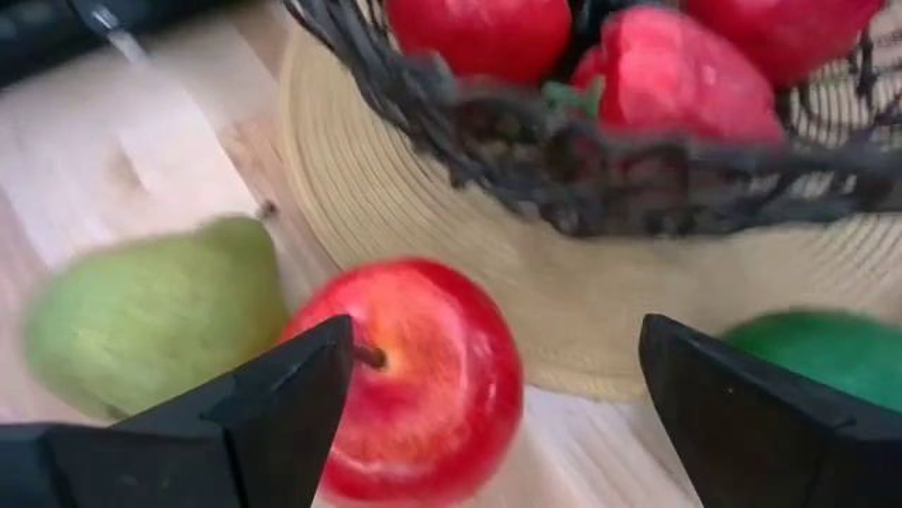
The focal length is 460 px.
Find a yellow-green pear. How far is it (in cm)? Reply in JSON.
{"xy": [161, 311], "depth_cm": 13.2}
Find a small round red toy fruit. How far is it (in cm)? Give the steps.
Pixel: (496, 37)
Edge pixels: (398, 42), (565, 42)
Span in the image = 565 − 398 = 167 px
Physical span ≈ 7.2 cm
Depth = focal length × physical span / span in the image = 460 × 7.2 / 167 = 19.8 cm
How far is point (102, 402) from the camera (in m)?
0.13
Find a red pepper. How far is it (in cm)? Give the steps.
Pixel: (684, 85)
Edge pixels: (578, 65), (766, 79)
Span in the image = √((766 − 578)² + (79 − 65)²) = 189 px
Physical span ≈ 6.9 cm
Depth = focal length × physical span / span in the image = 460 × 6.9 / 189 = 16.8 cm
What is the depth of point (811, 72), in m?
0.21
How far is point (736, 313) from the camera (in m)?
0.20
